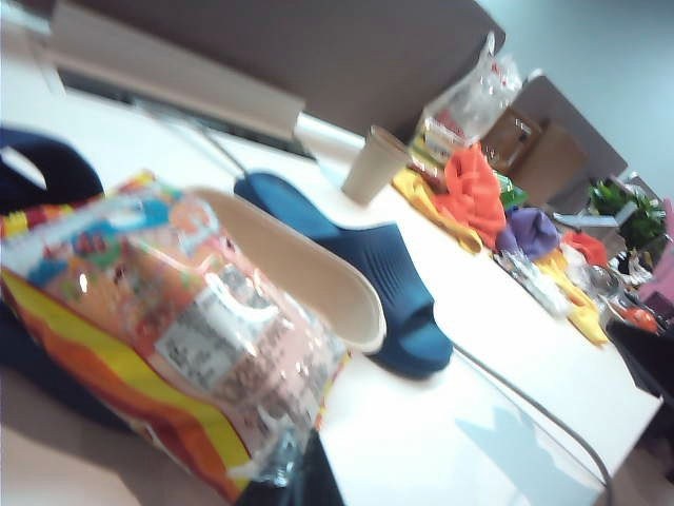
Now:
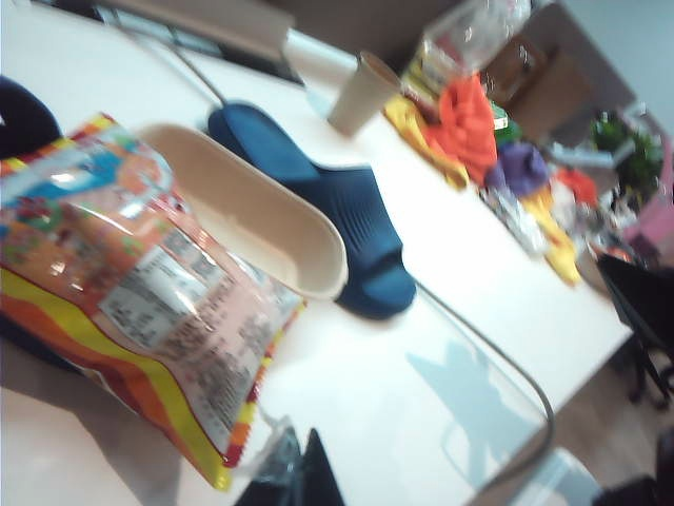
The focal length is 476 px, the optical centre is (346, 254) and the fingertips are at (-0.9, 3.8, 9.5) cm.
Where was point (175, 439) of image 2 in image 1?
[232, 494]
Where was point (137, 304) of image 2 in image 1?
[195, 341]
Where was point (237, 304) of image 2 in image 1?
[293, 342]
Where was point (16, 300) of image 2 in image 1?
[68, 343]
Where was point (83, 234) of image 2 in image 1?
[141, 269]
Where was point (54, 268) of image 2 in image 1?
[110, 306]
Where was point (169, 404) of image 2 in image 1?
[225, 454]
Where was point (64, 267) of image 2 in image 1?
[120, 305]
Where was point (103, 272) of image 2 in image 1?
[160, 309]
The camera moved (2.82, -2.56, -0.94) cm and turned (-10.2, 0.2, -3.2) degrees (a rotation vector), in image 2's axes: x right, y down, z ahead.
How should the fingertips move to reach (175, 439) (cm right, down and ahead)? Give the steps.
Match in image 1: (232, 494)
Lens distortion: small
Without the rotation = (232, 494) rotated by (10.2, -0.2, 3.2) degrees = (228, 390)
Shift in x = 228 - 175 = 53 px
Pixels from centre = 228 - 346 = -118 px
Depth = (focal length · move right - pixels from centre · move ahead) / shift = (476 · 2.82 - (-118) · (-0.94)) / 53 = (1342.32 - 110.92) / 53 = 1231.4 / 53 = 23.2 cm
Right of the camera ≈ -8.2 cm
Down from the camera ≈ 8.9 cm
Offset = (right, down, depth) - fingertips = (-8.2, 8.9, 23.2) - (-0.9, 3.8, 9.5) = (-7.3, 5.1, 13.7) cm
Between the fingers? no
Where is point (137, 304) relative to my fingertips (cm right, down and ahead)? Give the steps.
Match in image 1: (195, 341)
Lens distortion: small
Without the rotation = (195, 341) rotated by (10.2, -0.2, 3.2) degrees = (193, 247)
Shift in y = 247 - 304 = -57 px
Pixels from centre = 247 - 254 = -7 px
Depth = (focal length · move down - pixels from centre · move ahead) / shift = (476 · (-2.56) - (-7) · (-0.94)) / (-57) = (-1218.56 - 6.58) / (-57) = -1225.14 / (-57) = 21.5 cm
Right of the camera = (x - centre x) · depth / focal length = (137 - 346) · 21.5 / 476 = -9.4 cm
Down from the camera = (y - centre y) · depth / focal length = (304 - 254) · 21.5 / 476 = 2.3 cm
Offset = (right, down, depth) - fingertips = (-9.4, 2.3, 21.5) - (-0.9, 3.8, 9.5) = (-8.5, -1.5, 12.0) cm
Between the fingers? no
